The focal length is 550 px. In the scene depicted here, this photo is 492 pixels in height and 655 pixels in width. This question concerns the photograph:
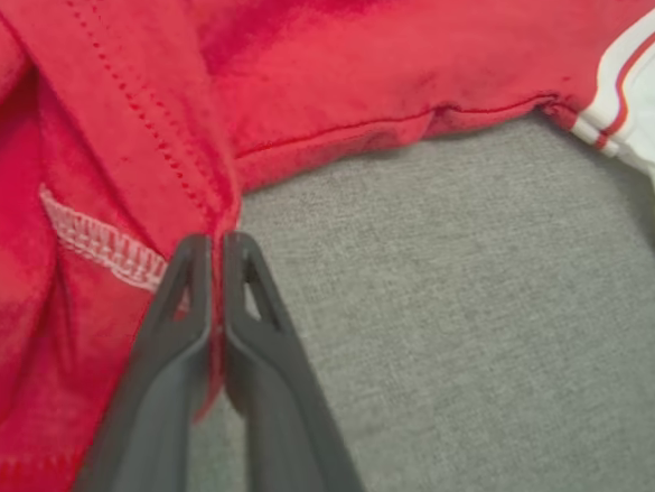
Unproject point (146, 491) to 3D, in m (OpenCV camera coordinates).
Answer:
(-0.020, 0.027, 0.059)

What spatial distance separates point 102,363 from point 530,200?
14.5 centimetres

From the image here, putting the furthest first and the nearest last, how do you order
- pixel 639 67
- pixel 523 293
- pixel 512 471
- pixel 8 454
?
pixel 639 67, pixel 523 293, pixel 512 471, pixel 8 454

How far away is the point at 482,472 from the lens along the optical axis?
0.147 metres

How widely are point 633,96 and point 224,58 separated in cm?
17.1

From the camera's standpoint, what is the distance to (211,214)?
11.2cm

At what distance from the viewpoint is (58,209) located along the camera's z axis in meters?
0.107

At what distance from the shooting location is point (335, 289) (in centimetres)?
14.3

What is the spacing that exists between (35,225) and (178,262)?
0.040m

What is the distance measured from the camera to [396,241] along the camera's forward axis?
159 mm

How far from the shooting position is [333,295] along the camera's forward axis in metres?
0.142

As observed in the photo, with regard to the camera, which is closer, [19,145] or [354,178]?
[19,145]

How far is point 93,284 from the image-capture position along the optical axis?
10.6 cm

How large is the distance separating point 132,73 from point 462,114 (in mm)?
106

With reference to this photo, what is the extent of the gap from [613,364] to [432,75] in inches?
3.97

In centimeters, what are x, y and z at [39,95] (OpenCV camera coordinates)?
(-6.3, -3.3, 11.0)

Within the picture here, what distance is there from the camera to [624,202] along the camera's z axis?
218 mm

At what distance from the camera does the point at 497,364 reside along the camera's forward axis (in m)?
0.161

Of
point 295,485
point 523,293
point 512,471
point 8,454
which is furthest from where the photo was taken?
point 523,293

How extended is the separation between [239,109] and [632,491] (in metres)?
0.150

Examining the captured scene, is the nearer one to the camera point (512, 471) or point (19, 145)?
point (19, 145)

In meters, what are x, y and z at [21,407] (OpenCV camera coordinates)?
(-0.060, 0.032, 0.099)

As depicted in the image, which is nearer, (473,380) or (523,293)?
(473,380)
